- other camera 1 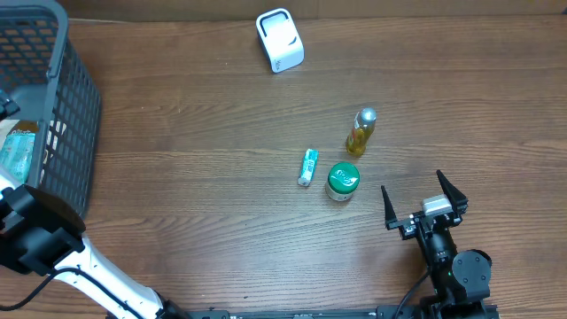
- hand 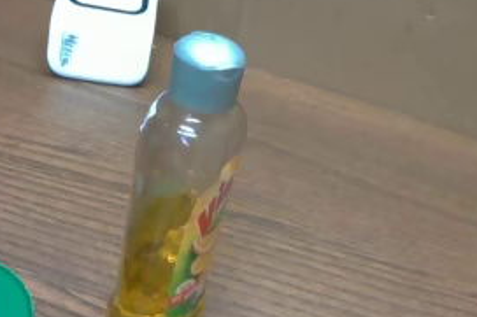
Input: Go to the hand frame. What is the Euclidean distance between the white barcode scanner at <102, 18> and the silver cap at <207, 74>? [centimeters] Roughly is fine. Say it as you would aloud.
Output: thirty-one centimetres
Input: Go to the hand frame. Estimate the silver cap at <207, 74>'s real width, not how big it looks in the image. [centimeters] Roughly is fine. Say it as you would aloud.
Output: three centimetres
